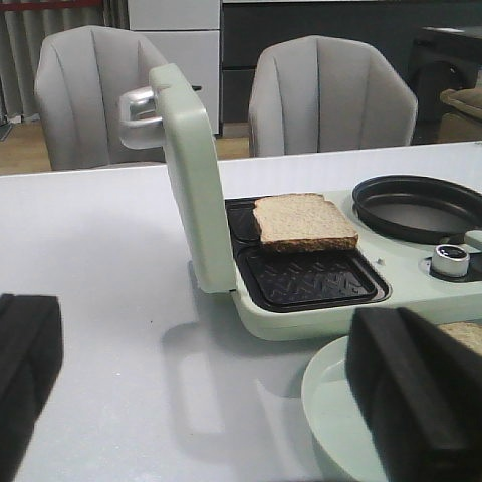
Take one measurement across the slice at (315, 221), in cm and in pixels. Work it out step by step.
Physical size ≈ 10.6 cm
Endpoints: (257, 224), (348, 220)
Size in pixels = √((348 − 257)² + (224 − 220)²) = 91 px
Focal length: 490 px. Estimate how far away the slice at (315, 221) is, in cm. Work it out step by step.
Depth = focal length × physical size / size in pixels = 490 × 10.6 / 91 = 57.1 cm
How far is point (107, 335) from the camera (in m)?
0.51
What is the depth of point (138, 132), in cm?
40.1
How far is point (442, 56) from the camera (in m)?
2.18
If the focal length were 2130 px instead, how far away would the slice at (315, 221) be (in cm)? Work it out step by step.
Depth = focal length × physical size / size in pixels = 2130 × 10.6 / 91 = 248.1 cm
